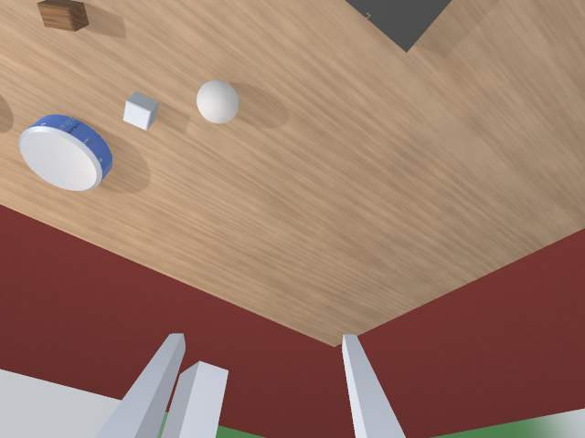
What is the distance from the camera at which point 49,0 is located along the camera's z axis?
0.27 m

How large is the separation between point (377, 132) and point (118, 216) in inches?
14.44

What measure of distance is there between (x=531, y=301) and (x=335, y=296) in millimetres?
1986

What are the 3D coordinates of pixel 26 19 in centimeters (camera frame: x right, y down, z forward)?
(-23.9, -17.9, 29.2)

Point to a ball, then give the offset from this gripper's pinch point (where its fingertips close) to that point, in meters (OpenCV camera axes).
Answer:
[218,101], offset (-0.056, -0.155, 0.164)

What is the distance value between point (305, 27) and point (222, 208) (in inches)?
9.49

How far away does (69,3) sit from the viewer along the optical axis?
272mm

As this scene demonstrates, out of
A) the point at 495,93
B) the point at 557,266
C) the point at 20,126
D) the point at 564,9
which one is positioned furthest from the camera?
the point at 557,266

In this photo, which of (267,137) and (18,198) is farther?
(18,198)

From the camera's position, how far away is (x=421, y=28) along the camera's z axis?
25.9cm

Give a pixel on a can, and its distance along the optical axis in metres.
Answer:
(66,152), 0.347 metres

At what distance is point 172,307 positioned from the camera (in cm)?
226.8

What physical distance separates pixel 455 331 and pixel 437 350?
30.7 centimetres

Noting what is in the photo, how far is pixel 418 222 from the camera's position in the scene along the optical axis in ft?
1.42

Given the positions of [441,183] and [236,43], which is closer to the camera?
[236,43]

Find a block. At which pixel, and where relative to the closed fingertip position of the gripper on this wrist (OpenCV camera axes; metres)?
[140,110], offset (-0.138, -0.155, 0.189)

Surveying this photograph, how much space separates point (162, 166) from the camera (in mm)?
395

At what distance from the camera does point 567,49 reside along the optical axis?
0.925 feet

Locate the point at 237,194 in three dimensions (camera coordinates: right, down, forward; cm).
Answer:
(-7.1, -3.1, 41.9)

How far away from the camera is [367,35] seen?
0.28 meters
